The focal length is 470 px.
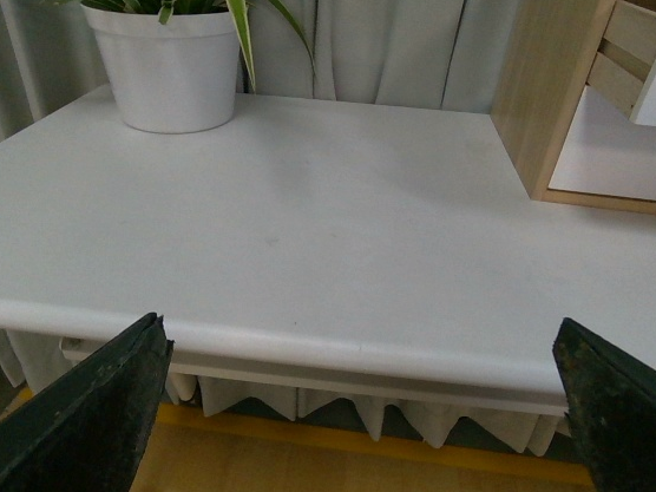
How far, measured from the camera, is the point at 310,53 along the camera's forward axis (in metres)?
0.65

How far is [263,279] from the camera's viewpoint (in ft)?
1.13

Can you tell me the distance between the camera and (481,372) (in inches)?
11.43

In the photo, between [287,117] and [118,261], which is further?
[287,117]

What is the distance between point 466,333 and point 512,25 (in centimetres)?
46.5

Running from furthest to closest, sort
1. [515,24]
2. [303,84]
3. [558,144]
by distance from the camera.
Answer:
[303,84]
[515,24]
[558,144]

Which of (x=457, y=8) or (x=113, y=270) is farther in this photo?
(x=457, y=8)

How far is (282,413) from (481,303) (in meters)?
0.83

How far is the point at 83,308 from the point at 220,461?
822mm

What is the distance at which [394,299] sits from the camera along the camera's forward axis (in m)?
0.34

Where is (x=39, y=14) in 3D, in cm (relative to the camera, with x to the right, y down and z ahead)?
(-37.7, -30.2, 59.6)

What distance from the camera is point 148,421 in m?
0.09

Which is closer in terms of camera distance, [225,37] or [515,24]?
[225,37]

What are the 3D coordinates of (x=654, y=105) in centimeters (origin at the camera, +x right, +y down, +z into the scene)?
(21.5, -9.2, 31.4)

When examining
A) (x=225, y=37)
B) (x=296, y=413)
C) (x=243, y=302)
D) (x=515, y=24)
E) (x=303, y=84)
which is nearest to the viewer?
(x=243, y=302)

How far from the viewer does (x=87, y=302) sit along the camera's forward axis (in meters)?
0.31

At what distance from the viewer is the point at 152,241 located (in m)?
0.38

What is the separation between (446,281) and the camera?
14.15 inches

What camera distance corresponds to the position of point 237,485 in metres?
0.96

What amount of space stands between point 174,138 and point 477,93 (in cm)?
42.1

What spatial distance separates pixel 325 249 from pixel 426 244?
0.286 ft

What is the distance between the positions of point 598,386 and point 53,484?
0.09m

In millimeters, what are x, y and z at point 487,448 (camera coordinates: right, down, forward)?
(365, 464, 1084)
